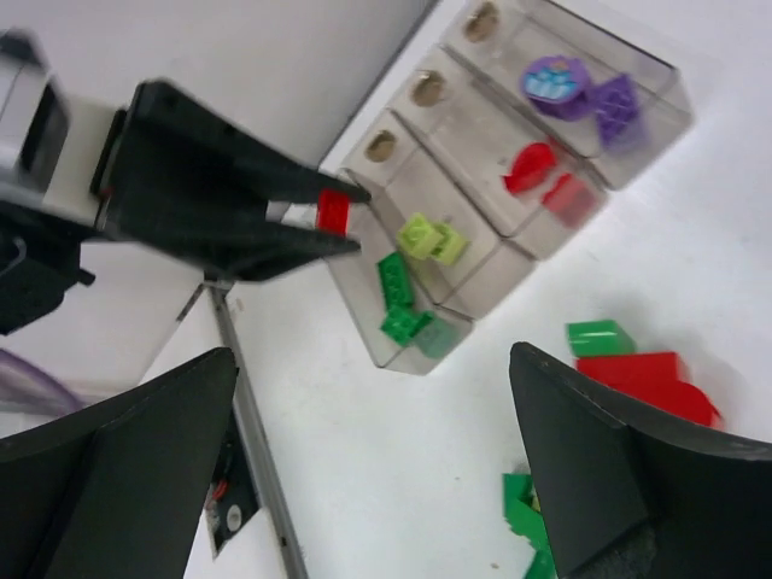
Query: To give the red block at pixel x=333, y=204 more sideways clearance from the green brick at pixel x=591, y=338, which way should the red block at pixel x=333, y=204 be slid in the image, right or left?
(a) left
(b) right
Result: a
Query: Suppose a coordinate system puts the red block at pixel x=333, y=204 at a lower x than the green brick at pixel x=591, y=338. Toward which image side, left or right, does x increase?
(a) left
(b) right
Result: b
